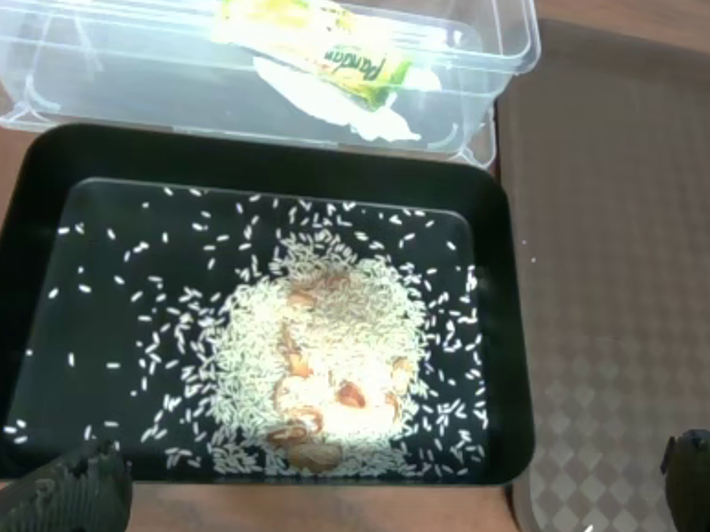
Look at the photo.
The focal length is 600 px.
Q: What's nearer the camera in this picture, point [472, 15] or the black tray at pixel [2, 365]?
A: I'd say the black tray at pixel [2, 365].
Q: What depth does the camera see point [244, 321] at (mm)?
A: I'd estimate 340 millimeters.
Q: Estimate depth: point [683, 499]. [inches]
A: Roughly 3.4 inches from the viewpoint.
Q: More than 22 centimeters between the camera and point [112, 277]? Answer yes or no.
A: yes
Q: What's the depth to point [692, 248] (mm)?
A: It's about 410 millimeters away.
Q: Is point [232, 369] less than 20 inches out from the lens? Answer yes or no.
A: yes
